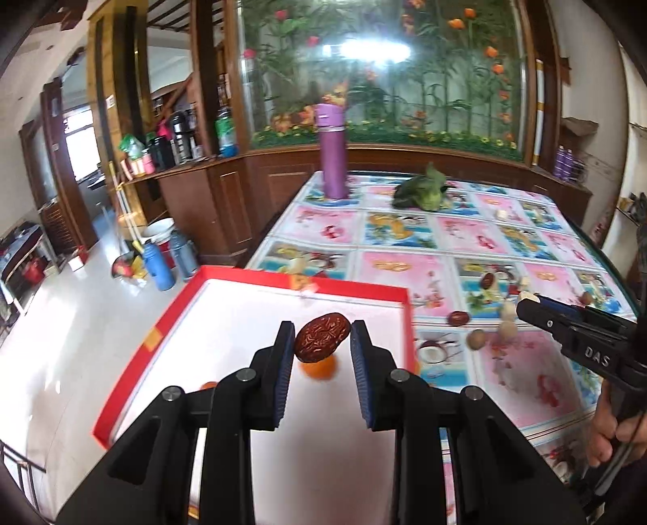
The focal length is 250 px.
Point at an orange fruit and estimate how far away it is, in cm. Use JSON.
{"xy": [320, 368], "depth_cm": 19.5}
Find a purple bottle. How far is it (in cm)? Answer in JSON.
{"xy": [333, 152], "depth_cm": 51.0}
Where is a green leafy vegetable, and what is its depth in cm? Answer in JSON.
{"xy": [423, 194], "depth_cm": 47.7}
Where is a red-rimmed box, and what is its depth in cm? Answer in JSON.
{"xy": [251, 323], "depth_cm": 26.6}
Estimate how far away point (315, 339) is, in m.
0.113
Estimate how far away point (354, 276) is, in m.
0.344
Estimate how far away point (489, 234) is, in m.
0.412
